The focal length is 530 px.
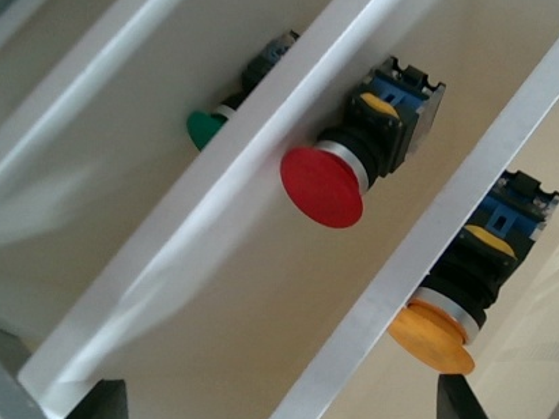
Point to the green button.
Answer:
[204,127]

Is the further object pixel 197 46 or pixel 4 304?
pixel 197 46

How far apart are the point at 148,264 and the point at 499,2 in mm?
209

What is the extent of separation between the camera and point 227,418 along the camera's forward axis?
0.271m

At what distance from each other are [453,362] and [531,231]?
57 mm

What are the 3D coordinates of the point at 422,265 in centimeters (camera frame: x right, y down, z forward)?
(4.4, 1.7, 15.8)

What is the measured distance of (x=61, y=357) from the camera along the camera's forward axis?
174mm

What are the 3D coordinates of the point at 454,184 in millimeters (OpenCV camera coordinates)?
(56, -8, 163)

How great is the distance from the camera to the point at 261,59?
27.9 centimetres

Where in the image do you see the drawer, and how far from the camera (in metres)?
(518, 144), 0.164 metres

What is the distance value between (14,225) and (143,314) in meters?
0.074

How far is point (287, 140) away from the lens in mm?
201

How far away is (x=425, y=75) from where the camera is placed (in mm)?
223

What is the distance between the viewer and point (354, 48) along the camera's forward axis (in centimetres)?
19.6

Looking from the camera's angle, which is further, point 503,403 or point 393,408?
point 393,408

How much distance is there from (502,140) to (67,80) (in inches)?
6.28

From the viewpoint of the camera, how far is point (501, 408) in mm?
241

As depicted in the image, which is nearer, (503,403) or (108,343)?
(108,343)

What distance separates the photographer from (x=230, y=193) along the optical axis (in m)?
0.192
